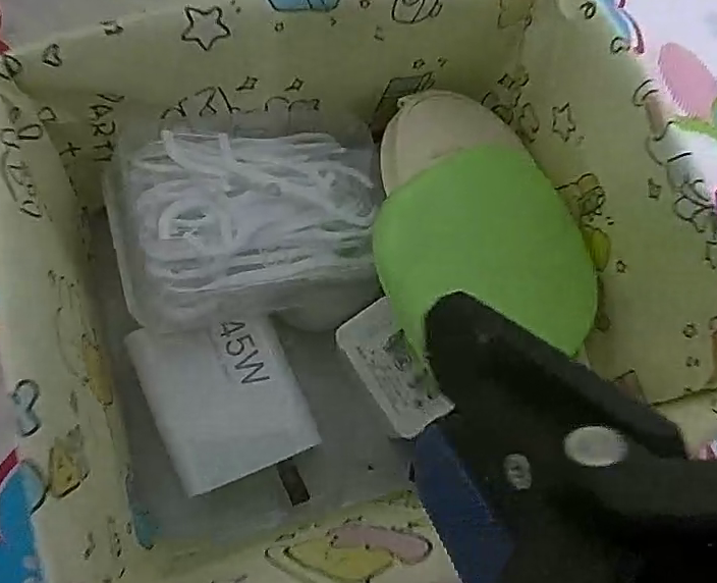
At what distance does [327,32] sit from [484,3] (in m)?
0.056

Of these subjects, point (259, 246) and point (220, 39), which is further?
point (259, 246)

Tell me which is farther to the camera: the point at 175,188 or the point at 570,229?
the point at 570,229

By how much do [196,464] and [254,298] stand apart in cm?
5.4

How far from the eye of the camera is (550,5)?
195 millimetres

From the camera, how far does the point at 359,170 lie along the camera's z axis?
204mm

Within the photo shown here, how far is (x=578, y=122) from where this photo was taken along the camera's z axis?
0.207m

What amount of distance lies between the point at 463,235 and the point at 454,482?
0.343 ft

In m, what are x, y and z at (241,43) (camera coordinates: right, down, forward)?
(-0.030, -0.069, 0.164)

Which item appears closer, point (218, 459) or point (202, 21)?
point (202, 21)

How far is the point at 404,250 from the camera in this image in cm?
16.7

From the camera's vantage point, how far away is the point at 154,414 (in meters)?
0.183

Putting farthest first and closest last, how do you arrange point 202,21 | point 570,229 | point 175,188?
point 570,229 > point 175,188 > point 202,21

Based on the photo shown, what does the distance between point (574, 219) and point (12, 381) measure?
19.3 cm

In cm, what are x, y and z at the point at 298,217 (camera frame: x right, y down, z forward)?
(-1.8, -2.2, 18.9)

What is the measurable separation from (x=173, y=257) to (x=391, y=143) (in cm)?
7.7

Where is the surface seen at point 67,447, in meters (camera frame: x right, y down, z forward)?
(-0.061, 0.035, 0.123)

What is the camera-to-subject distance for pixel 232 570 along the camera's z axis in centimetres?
14.3

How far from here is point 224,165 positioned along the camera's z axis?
0.182 m

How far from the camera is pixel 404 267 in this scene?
0.165 meters

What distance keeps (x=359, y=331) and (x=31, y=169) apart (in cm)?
10.4

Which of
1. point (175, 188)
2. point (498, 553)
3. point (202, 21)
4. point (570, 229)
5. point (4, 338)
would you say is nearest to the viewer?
point (498, 553)

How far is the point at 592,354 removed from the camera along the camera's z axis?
0.747ft
